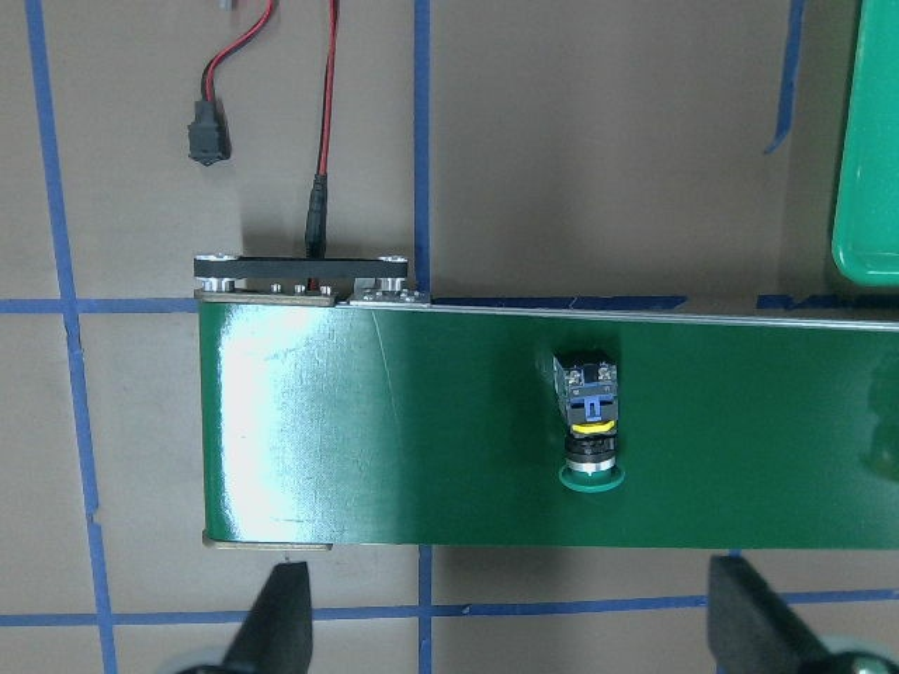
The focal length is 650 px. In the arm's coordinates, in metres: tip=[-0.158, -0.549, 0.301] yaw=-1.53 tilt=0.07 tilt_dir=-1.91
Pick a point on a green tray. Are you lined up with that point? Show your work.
Green tray: at (865, 230)
Spot straight below the gripper: (450, 382)
Offset right in the picture ≈ 0.297 m
Offset up in the picture ≈ 0.085 m
Picture right, in the arm's axes = (cos(yaw), sin(yaw)) = (cos(-1.53), sin(-1.53)) = (0.041, -0.999)
Picture up, in the arm's axes = (-sin(yaw), cos(yaw)) = (0.999, 0.041)
Move = offset right × picture right + offset up × picture up = 0.297 × (0.041, -0.999) + 0.085 × (0.999, 0.041) = (0.097, -0.293) m
Goal = tip + move = (-0.158, -0.549) + (0.097, -0.293) = (-0.061, -0.842) m
Length of the move = √(0.097² + (-0.293)²) = 0.309 m
Lined up (within 0.02 m)? 0.309 ≥ 0.02, so no
